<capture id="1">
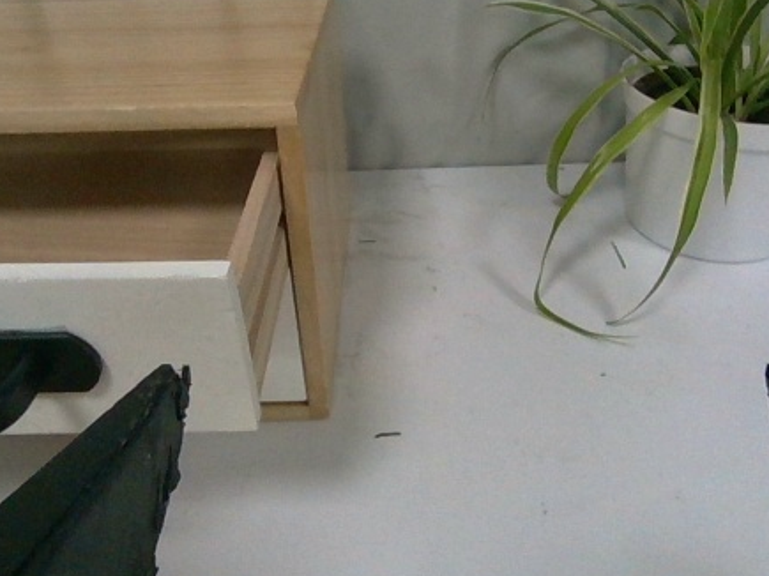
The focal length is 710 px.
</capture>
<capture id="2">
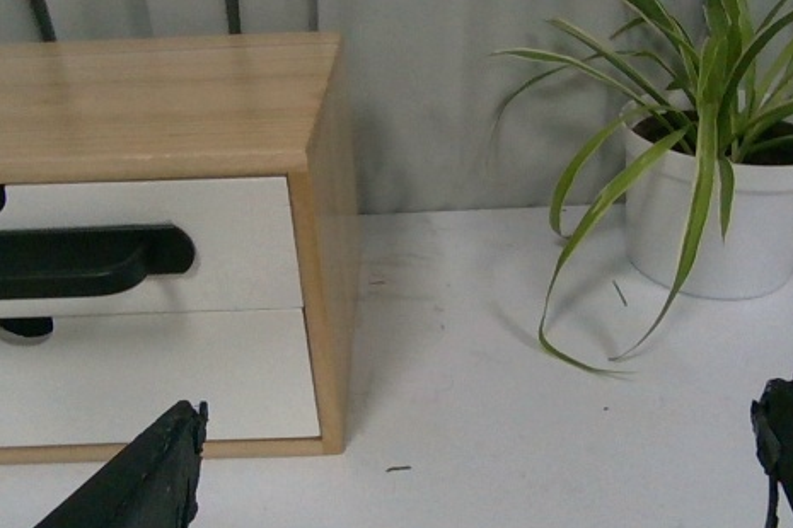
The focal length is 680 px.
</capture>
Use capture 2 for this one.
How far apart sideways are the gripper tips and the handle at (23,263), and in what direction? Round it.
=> 19 cm to the left.
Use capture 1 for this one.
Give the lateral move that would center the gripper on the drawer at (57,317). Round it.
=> 12 cm to the left.
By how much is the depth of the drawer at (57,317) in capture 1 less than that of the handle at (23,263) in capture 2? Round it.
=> 9 cm.
